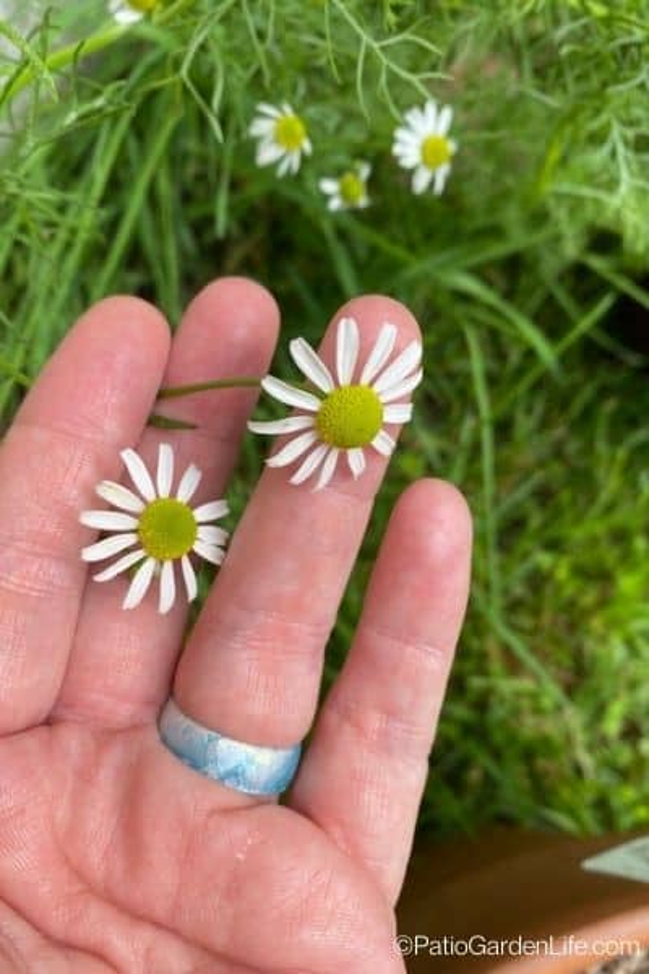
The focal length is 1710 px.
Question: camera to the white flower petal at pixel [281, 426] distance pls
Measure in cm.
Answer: 25.7 centimetres

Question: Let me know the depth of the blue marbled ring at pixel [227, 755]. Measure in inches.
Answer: 10.4 inches

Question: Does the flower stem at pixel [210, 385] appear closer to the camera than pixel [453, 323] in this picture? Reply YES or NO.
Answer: YES

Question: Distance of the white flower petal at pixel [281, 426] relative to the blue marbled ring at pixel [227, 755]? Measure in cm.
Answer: 5.2 centimetres

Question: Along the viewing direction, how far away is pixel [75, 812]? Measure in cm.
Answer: 25.9 centimetres

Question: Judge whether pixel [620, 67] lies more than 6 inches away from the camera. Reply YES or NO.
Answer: YES

